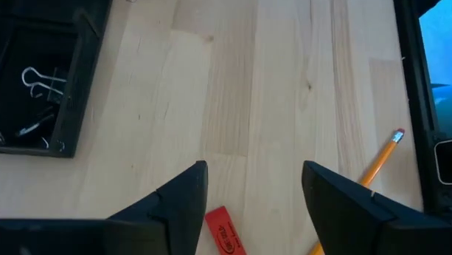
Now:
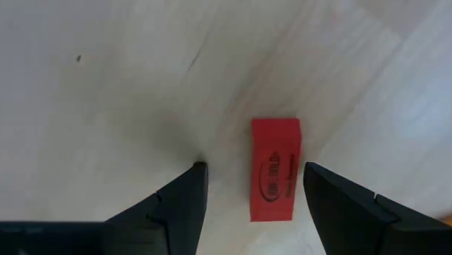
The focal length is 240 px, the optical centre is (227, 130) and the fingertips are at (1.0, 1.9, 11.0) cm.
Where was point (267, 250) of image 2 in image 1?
out of view
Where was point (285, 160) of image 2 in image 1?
[227, 227]
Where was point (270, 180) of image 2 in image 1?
[225, 241]
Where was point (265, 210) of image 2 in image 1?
out of view
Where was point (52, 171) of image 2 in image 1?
out of view
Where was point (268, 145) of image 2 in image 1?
[215, 223]
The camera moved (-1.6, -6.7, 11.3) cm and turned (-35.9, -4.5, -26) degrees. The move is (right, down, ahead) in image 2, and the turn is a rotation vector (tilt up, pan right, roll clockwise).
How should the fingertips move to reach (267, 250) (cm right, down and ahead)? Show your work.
Same point in image 1: out of view, so can't triangulate
Depth: about 13.1 cm
Right of the camera = (x - centre x) * depth / focal length = (267 - 227) * 13.1 / 240 = 2.2 cm
Down from the camera = (y - centre y) * depth / focal length = (250 - 130) * 13.1 / 240 = 6.5 cm
From the fingertips = (right, down, depth) - fingertips = (2.2, 6.5, 13.1) - (1.0, 1.9, 11.0) = (1.2, 4.6, 2.1) cm
Would closing now pinch that exact spot? no
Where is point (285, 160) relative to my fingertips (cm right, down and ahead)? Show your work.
Same point in image 1: (227, 227)
Lens distortion: small
Corrected for the turn = (227, 227) rotated by (35.9, 4.5, 26) degrees = (238, 71)
Disparity in y = 71 - 160 = -89 px
Pixels from centre = 71 - 130 = -59 px
Depth = (focal length * move down - pixels from centre * move ahead) / disparity = (240 * (-6.7) - (-59) * 11.3) / (-89) = (-1608 - (-666.7)) / (-89) = -941.3 / (-89) = 10.6 cm
Right of the camera = (x - centre x) * depth / focal length = (285 - 227) * 10.6 / 240 = 2.6 cm
Down from the camera = (y - centre y) * depth / focal length = (160 - 130) * 10.6 / 240 = 1.3 cm
From the fingertips = (right, down, depth) - fingertips = (2.6, 1.3, 10.6) - (1.0, 1.9, 11.0) = (1.6, -0.6, -0.4) cm
Would closing now pinch that exact spot? yes
